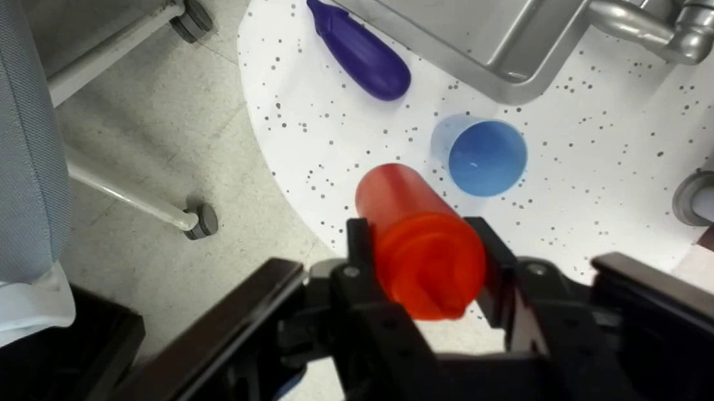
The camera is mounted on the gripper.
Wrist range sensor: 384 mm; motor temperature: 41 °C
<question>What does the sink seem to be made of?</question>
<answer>It seems to be made of metal, likely stainless steel.</answer>
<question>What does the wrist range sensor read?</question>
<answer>384 mm</answer>
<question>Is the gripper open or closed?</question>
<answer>The gripper is partly closed around a red object.</answer>
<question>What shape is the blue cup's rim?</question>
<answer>Round</answer>
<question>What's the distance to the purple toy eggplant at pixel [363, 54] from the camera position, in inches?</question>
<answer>11.9</answer>
